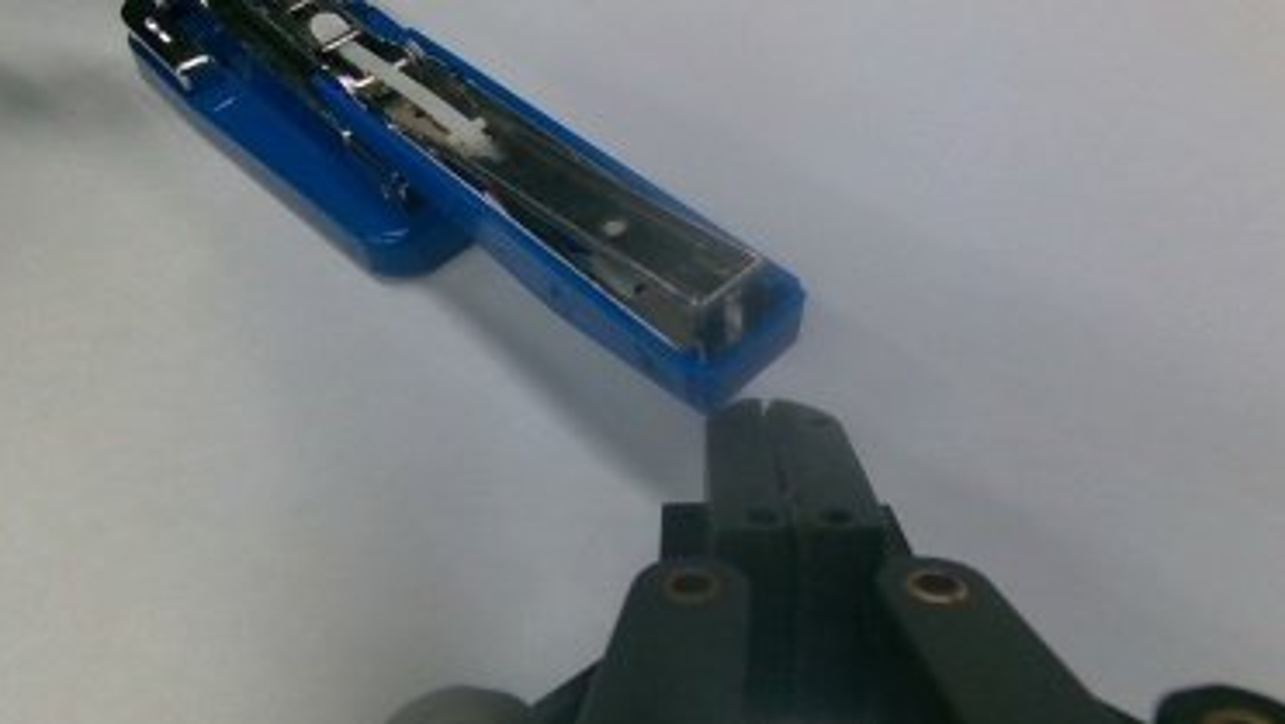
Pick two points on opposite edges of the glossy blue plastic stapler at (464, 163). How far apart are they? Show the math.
Real size ≈ 4.6 cm
Edge pixels: (392, 275), (509, 95)
Size in the image = √((509 − 392)² + (275 − 95)²) = 215 px
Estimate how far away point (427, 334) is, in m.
0.157
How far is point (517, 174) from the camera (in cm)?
13.4
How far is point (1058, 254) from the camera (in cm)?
16.5
